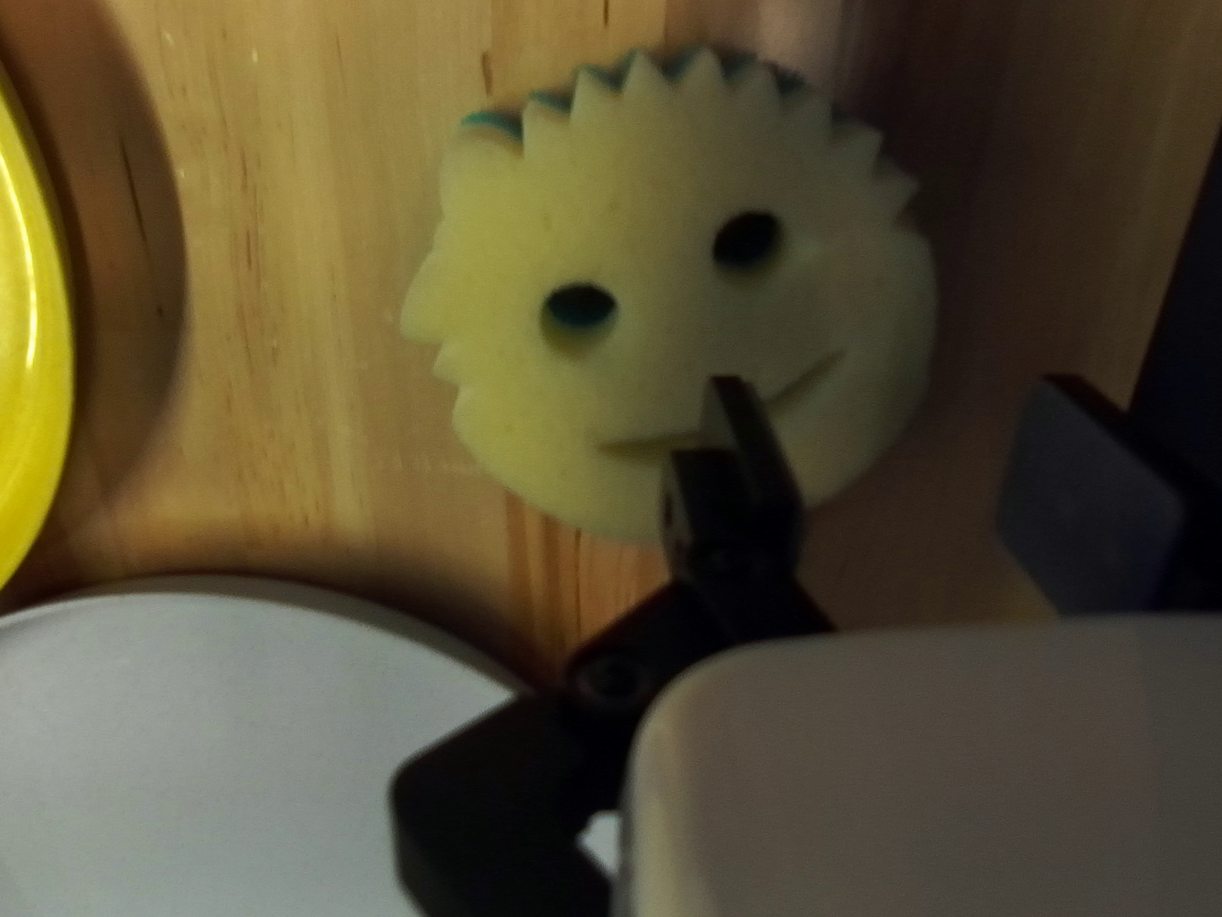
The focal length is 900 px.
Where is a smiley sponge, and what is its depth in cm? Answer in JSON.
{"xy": [677, 246], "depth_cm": 16.4}
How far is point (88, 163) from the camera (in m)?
0.20
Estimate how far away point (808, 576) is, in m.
0.25
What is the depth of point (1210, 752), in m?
0.07
